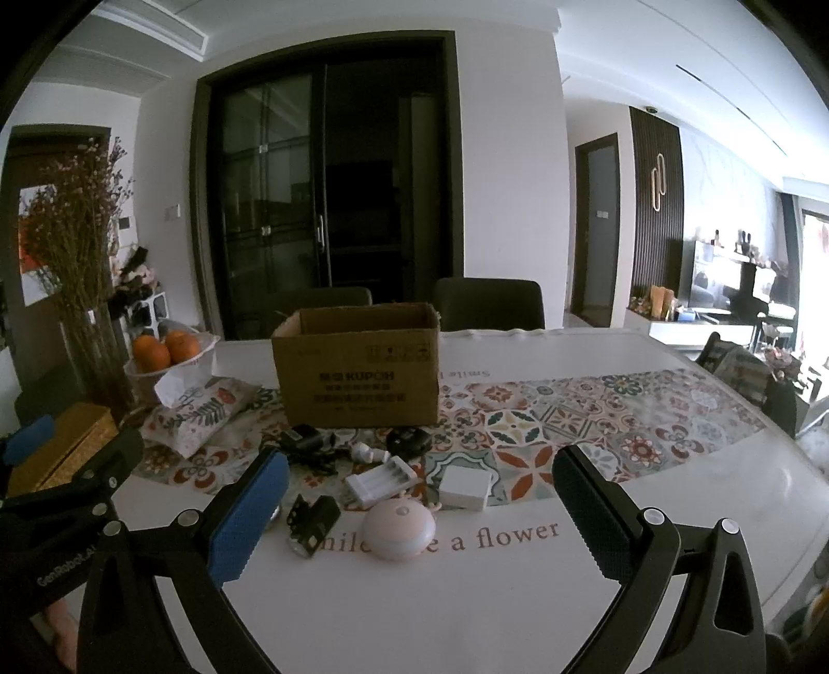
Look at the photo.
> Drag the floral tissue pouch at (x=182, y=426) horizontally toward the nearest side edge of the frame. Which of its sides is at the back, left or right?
right
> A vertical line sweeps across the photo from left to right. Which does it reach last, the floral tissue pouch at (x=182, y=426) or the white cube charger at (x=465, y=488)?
the white cube charger
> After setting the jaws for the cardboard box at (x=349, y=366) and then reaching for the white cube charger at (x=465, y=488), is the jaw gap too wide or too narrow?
too wide
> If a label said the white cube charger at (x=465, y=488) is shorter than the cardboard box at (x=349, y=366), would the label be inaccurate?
no
